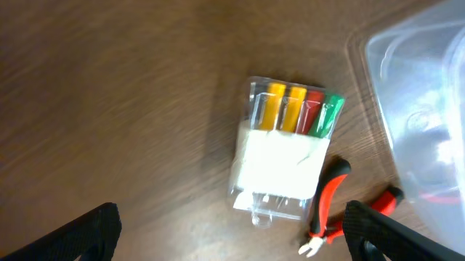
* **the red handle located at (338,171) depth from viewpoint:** 201 mm
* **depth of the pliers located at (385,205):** 209 mm
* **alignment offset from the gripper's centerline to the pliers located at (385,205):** 137 mm to the right / 80 mm down
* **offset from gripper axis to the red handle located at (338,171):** 90 mm to the right / 47 mm down
